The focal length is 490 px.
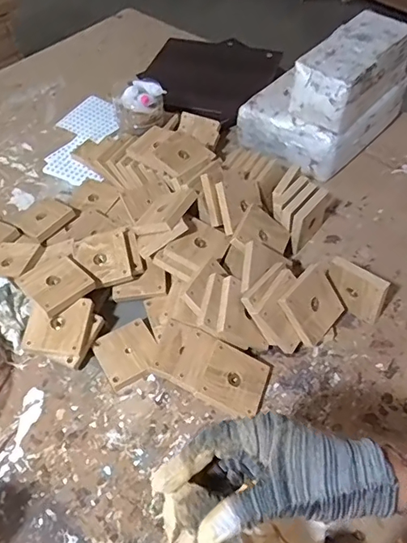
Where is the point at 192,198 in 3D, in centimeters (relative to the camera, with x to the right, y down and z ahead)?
(-1.8, -11.2, 75.4)

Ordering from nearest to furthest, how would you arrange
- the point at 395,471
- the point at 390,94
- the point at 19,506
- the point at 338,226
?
the point at 395,471 → the point at 19,506 → the point at 338,226 → the point at 390,94

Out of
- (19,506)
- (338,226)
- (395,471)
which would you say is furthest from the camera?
(338,226)

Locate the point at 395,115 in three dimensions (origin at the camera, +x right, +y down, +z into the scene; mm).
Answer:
(402, -327, 1032)

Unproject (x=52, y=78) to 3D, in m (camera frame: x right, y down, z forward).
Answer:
(-0.360, -0.461, 1.171)

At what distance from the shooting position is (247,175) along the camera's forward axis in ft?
2.711

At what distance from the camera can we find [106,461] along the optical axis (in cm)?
60.0

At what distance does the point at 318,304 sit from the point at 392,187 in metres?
0.399

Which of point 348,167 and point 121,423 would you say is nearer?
point 121,423

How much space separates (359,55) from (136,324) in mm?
609

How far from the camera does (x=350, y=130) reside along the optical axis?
3.007 feet

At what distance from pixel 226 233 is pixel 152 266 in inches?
4.97

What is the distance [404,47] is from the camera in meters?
0.910

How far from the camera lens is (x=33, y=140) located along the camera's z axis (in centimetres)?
103.0

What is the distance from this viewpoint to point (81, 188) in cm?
92.9

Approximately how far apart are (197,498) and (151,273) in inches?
17.88

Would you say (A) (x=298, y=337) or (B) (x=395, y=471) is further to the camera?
(A) (x=298, y=337)

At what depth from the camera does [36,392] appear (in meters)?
0.667

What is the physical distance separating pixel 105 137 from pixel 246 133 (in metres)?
0.287

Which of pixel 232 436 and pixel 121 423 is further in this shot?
pixel 121 423

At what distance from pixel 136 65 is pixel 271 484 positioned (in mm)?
1154

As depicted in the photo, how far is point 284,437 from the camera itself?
0.334 m

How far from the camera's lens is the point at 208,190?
767mm
